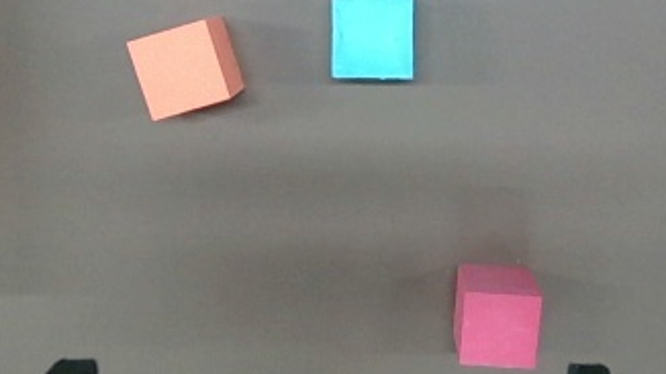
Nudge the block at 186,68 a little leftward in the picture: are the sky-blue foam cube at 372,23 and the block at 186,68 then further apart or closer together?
Further apart.
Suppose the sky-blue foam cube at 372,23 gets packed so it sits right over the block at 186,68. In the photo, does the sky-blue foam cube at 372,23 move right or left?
Left.
